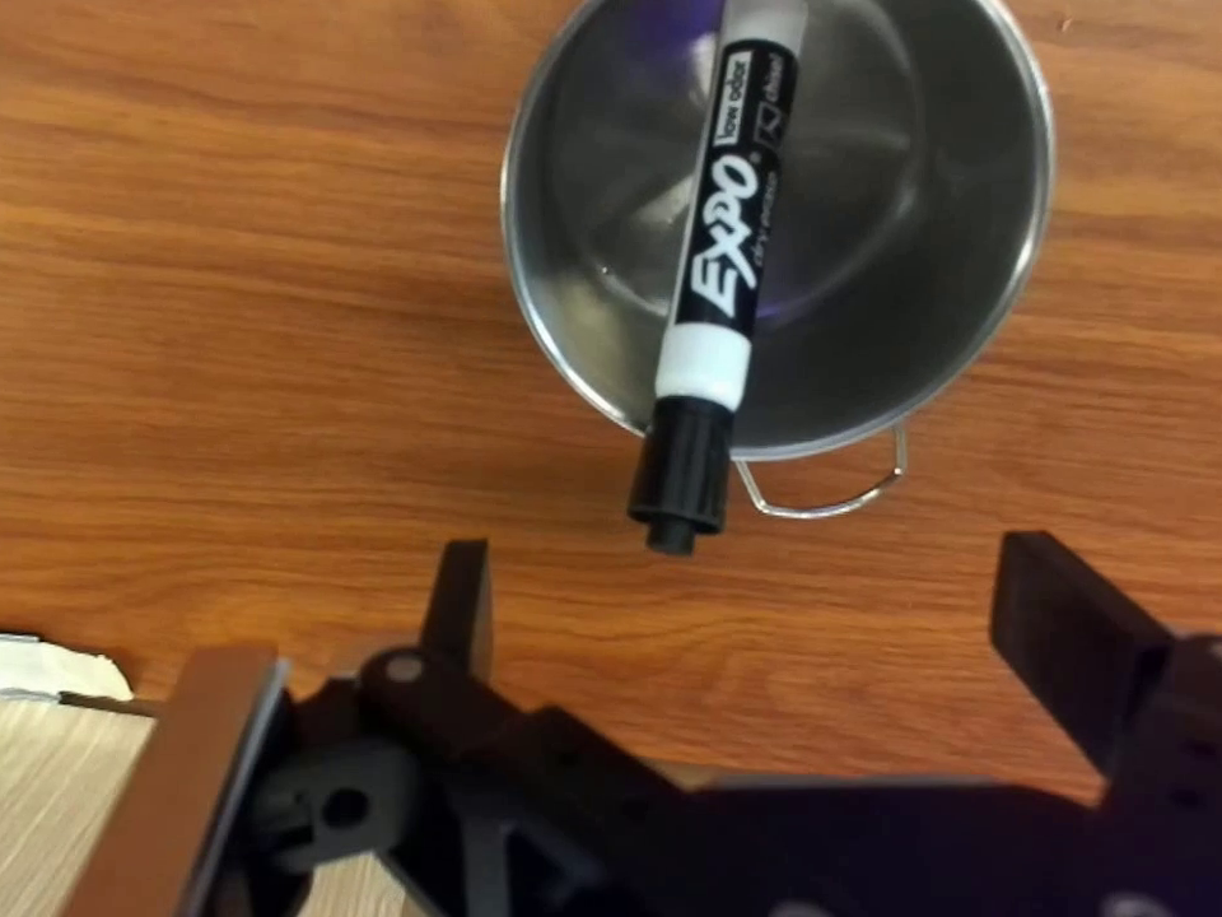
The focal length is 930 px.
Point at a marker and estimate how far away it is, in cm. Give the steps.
Position in the image: (682, 475)
Edge pixels: (679, 267), (760, 281)
Apparent span = √((760 - 679)² + (281 - 267)²) = 82 px
Physical span ≈ 1.5 cm
Distance from the camera = focal length · physical span / apparent span = 930 · 1.5 / 82 = 17.0 cm
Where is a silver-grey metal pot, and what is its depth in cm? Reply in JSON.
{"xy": [920, 131], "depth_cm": 21.1}
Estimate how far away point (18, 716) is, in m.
0.312
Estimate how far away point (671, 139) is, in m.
0.216
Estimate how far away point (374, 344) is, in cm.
24.8
